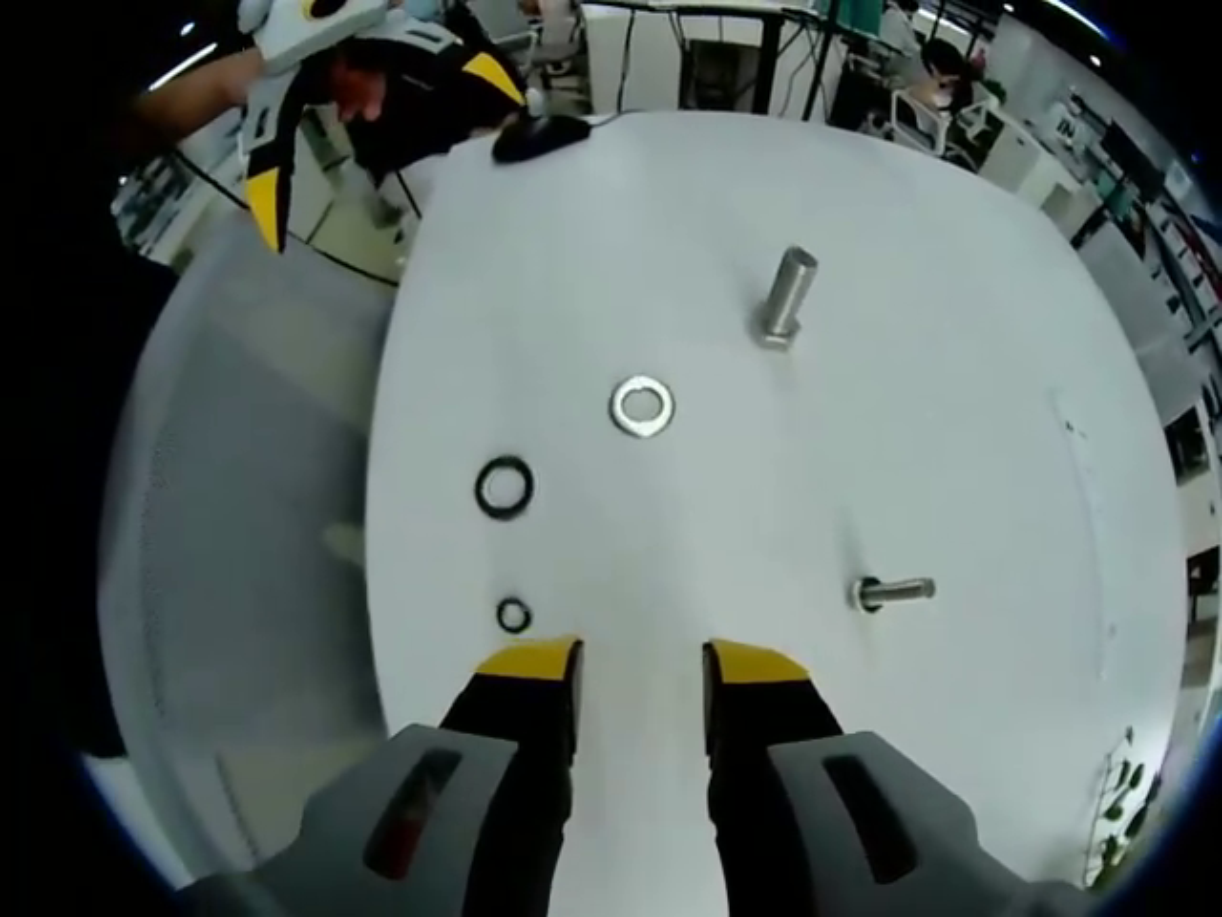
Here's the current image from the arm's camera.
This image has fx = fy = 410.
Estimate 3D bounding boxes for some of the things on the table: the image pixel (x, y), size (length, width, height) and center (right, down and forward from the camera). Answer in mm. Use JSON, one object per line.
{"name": "metal bolt", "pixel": [869, 595], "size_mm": [15, 14, 61], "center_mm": [125, 61, 146]}
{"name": "metal bolt", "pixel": [778, 325], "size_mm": [22, 21, 66], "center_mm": [95, -85, 199]}

